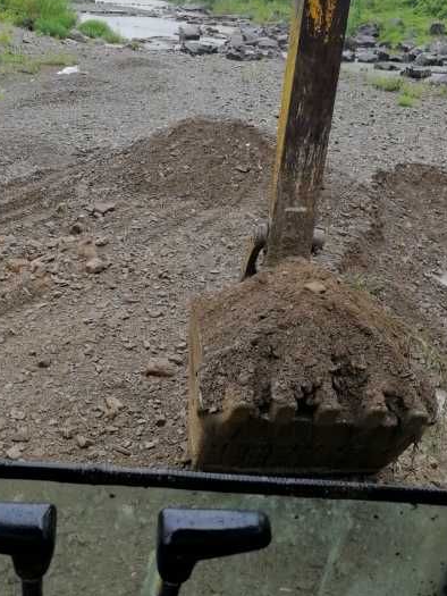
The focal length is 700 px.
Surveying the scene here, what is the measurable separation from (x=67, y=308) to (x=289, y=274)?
1.97 m

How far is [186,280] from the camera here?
15.2ft

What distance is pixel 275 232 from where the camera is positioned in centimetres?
321

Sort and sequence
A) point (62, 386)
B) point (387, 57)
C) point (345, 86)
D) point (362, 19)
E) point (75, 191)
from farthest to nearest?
1. point (362, 19)
2. point (387, 57)
3. point (345, 86)
4. point (75, 191)
5. point (62, 386)

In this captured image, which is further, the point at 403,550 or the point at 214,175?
the point at 214,175

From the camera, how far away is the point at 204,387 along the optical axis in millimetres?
2405

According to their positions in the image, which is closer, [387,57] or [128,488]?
[128,488]

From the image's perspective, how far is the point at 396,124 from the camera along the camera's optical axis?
9858 mm

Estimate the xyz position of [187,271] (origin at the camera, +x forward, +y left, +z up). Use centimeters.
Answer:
(475, 24, 18)

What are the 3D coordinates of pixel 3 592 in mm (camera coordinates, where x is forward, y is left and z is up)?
(1617, 492, -654)

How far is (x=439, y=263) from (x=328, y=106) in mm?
3050

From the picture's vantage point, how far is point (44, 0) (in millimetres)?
20858

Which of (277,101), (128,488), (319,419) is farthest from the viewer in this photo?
(277,101)

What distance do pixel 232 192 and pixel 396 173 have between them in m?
2.08

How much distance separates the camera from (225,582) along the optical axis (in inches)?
66.0

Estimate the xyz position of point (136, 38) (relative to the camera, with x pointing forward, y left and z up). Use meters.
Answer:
(23.15, 2.96, 8.86)

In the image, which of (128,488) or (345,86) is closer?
(128,488)

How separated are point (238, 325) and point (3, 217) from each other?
3838 millimetres

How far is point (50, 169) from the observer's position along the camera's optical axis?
22.8 feet

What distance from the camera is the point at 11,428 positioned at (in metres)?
3.26

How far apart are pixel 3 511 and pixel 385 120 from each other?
9.84 meters

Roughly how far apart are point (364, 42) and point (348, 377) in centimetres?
2101

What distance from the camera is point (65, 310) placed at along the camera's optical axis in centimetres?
431
